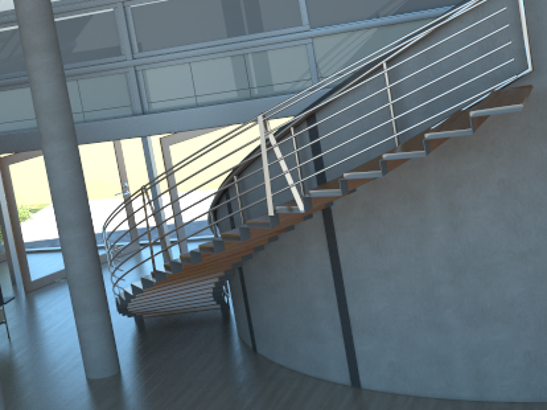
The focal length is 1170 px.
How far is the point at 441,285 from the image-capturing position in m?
10.2

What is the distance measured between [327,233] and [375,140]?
1.08 metres

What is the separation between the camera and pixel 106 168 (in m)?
17.6

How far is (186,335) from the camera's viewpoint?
13.4 m

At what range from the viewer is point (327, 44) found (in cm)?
1507

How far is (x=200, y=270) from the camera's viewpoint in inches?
449

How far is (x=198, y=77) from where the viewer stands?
1553 cm

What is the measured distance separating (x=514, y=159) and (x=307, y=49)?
5.88 m

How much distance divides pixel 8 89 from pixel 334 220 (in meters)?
7.43

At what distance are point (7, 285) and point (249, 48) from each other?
5233 millimetres

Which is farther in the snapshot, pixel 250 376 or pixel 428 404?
pixel 250 376

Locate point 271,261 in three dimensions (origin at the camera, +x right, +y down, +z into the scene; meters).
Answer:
(-0.03, 0.54, 11.55)

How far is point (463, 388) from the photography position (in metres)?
10.3

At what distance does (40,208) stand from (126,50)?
2733 mm

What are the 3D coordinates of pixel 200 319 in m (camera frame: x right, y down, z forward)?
(-0.87, 1.34, 13.92)

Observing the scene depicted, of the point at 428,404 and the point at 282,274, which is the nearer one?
the point at 428,404

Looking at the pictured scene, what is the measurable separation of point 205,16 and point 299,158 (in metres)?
5.23

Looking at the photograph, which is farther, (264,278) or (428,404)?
(264,278)

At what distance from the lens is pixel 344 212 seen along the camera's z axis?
10.6 meters

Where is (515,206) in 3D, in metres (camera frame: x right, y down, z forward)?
(1.94, 0.01, 9.75)

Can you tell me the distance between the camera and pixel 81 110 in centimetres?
1612
